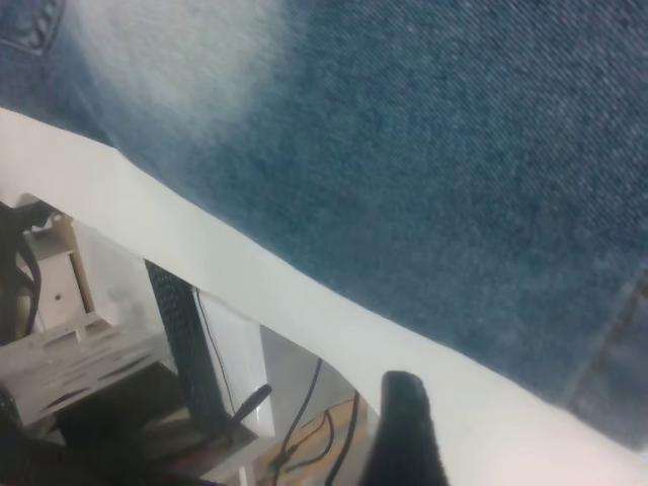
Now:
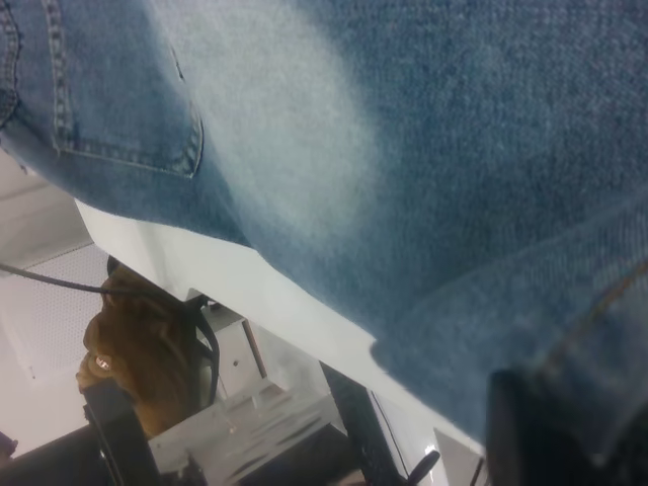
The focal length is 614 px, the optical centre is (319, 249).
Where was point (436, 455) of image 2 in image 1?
[268, 388]
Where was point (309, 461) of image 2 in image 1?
[133, 396]
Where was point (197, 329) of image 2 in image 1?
[18, 255]
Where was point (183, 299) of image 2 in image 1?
[13, 205]
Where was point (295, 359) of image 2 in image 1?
[128, 294]
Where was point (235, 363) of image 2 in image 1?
[57, 297]
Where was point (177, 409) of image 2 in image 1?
out of view
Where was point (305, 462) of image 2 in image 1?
[128, 397]
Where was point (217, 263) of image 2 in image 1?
[63, 164]
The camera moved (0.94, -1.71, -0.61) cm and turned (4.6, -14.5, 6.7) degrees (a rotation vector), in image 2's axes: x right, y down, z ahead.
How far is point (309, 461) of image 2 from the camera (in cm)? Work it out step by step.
In image 1: (133, 396)
Lens distortion: small
Without the rotation = (133, 396) rotated by (-4.6, 14.5, -6.7) degrees = (312, 454)
Shift in y = 454 − 461 = -7 px, too small to triangulate
Estimated depth ≈ 140.6 cm
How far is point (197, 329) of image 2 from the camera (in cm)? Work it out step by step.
In image 1: (18, 255)
Lens distortion: small
Without the rotation = (18, 255) rotated by (-4.6, 14.5, -6.7) degrees = (197, 326)
Shift in y = 326 − 329 = -3 px, too small to triangulate
Estimated depth ≈ 254.5 cm
